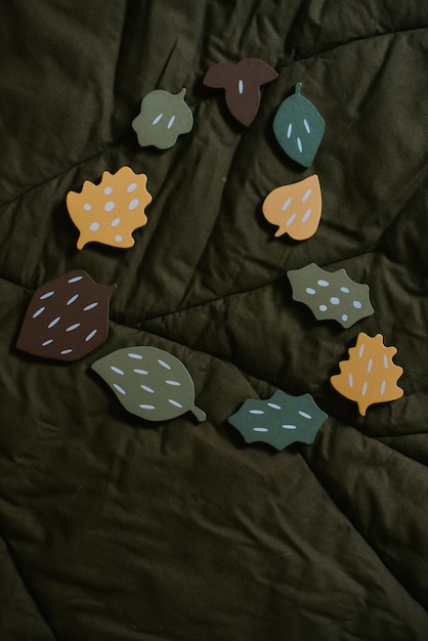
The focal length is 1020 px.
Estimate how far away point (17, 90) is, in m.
0.705
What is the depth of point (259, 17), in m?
0.719
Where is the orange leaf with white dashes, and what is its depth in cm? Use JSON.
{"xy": [110, 208], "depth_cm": 69.9}
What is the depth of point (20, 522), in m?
0.676
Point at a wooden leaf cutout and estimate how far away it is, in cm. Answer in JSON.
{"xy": [150, 383], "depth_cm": 69.2}
